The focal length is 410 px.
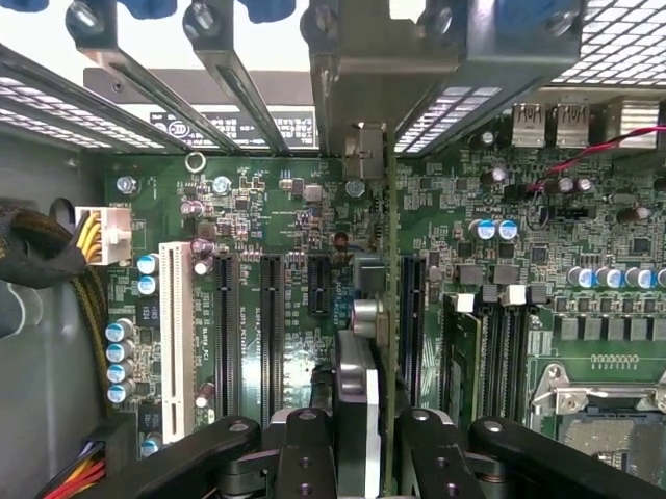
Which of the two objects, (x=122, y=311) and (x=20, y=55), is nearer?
(x=20, y=55)

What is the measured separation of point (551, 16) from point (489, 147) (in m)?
0.112

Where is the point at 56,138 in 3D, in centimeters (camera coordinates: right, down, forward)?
(-9.8, -4.1, 14.4)

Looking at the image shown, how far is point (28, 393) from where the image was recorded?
145 millimetres

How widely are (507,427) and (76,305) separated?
0.168 meters

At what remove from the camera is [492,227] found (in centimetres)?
17.3

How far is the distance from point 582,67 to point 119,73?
0.129m

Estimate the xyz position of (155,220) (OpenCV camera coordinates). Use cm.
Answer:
(-7.7, -1.5, 17.9)

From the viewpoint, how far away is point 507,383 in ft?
0.608

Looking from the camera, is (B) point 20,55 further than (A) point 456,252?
No

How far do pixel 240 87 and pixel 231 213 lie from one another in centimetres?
9.1

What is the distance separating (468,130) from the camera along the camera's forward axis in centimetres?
12.6

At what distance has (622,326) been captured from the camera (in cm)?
17.7

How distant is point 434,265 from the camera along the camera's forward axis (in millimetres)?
182

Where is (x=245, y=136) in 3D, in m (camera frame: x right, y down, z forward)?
(-0.031, -0.042, 0.147)

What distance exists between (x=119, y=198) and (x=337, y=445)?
139 millimetres

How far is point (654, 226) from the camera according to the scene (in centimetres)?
18.2

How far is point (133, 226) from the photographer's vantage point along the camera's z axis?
179 mm

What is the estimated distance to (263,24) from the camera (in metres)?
0.068

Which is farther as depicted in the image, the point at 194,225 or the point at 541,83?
the point at 194,225

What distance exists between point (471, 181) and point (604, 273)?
0.071 meters
